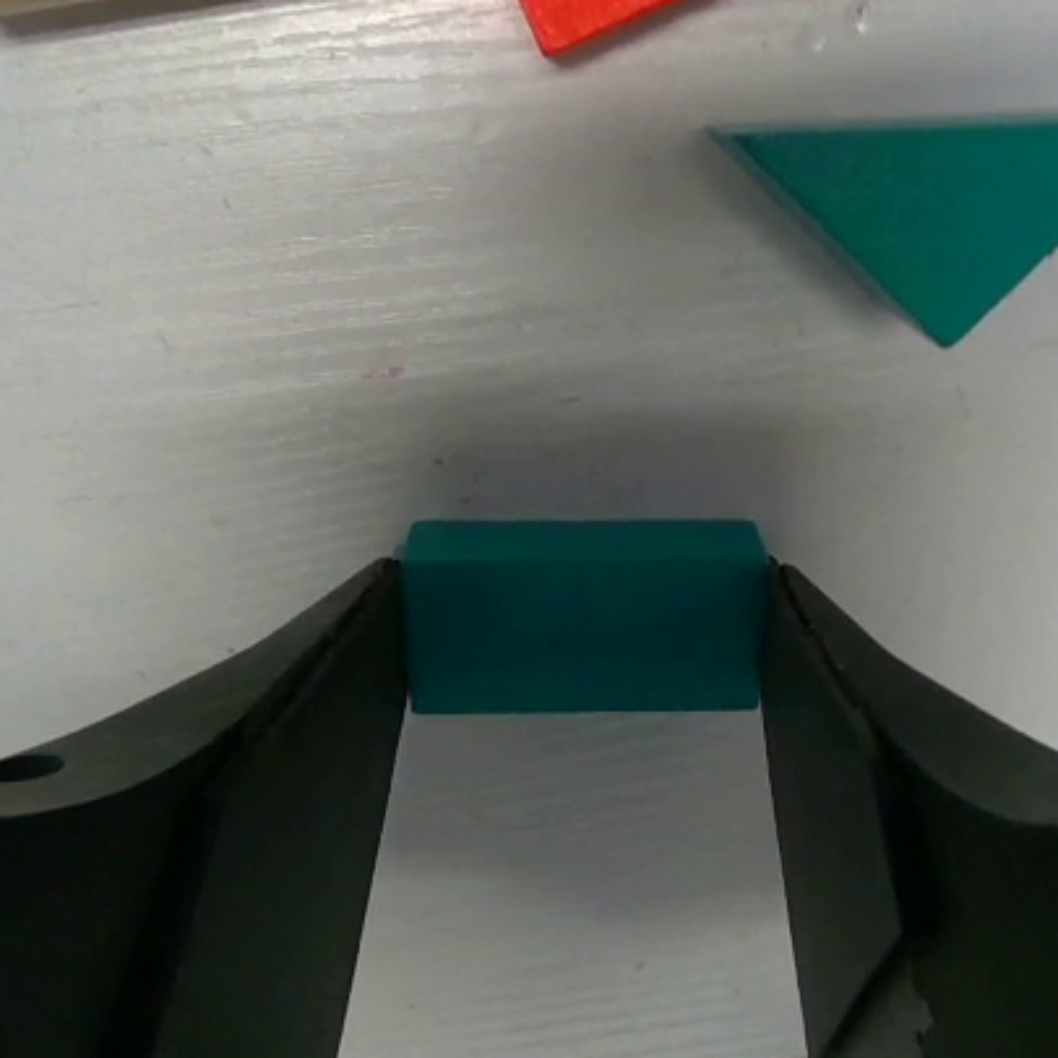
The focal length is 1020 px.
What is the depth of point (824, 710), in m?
0.103
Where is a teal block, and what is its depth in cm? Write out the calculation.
Pixel: (530, 616)
Opposite edges: (585, 522), (585, 710)
Size in pixels = 710 - 522 = 188 px
Physical size ≈ 2.6 cm
Distance from the camera = focal length * physical size / size in pixels = 1020 * 2.6 / 188 = 14.1 cm
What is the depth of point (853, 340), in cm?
14.1
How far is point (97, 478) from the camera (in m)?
0.141
